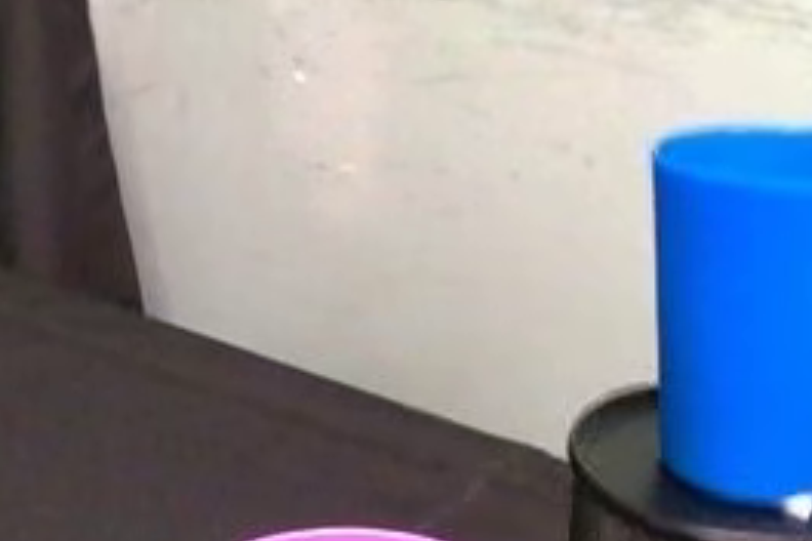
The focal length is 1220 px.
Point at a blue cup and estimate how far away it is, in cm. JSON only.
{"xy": [785, 225], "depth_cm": 26.3}
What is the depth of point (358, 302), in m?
0.951
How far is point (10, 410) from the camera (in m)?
0.573
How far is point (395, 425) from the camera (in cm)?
54.5
